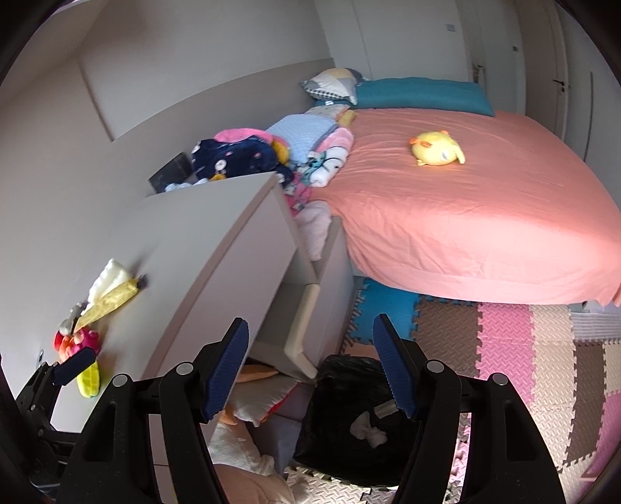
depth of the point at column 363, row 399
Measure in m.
Estimated at 0.711 m.
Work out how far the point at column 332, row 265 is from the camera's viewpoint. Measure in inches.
Its depth is about 28.6 in.
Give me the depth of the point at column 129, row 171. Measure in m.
I'd estimate 0.518 m.
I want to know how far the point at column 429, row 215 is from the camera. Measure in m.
That's 0.655 m.
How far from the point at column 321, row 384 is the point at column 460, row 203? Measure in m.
Approximately 0.697 m.
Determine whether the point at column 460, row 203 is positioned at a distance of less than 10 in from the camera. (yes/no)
No
